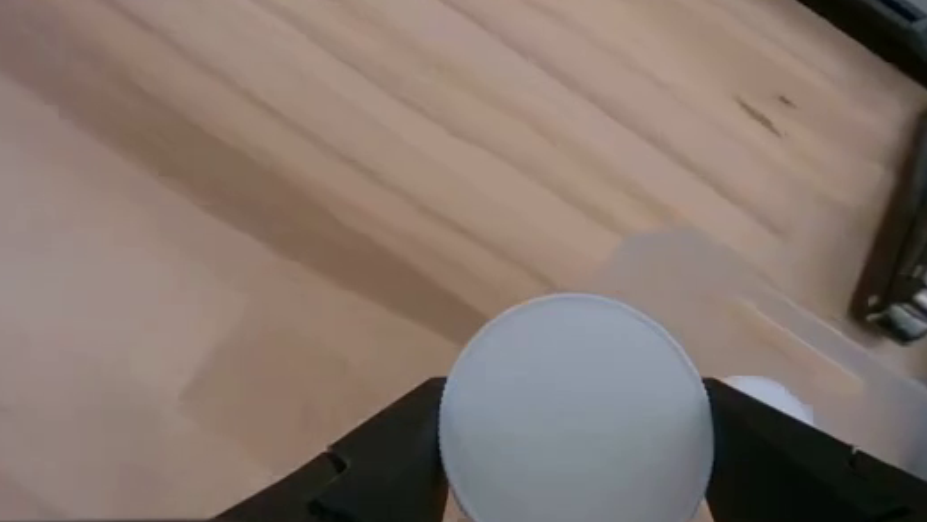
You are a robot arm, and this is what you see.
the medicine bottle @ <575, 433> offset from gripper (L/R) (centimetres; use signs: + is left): 0.3
